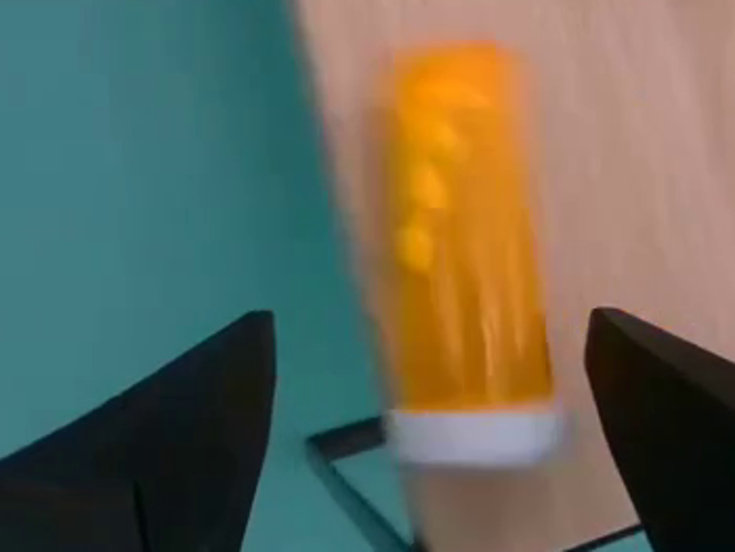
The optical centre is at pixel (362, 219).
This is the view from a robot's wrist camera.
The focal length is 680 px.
how far is the blurred orange bottle from the camera along each axis (x right, y down, z forward)? give three numbers in mm.
=> [16, 5, 107]
